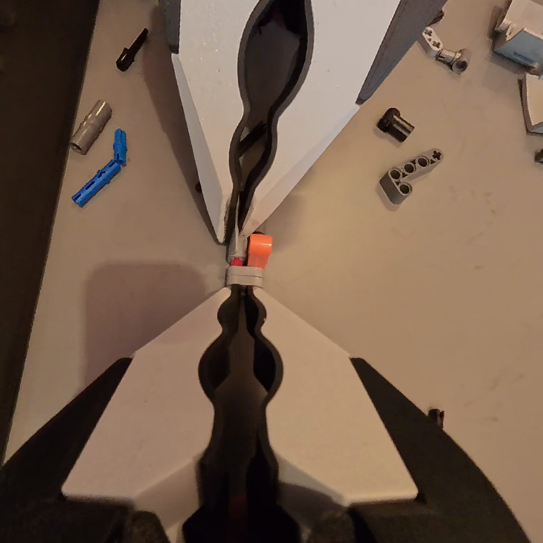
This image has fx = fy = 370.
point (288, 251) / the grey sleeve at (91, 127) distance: 9.9 cm.
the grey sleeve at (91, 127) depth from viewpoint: 16.1 cm.
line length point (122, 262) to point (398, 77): 16.9 cm.
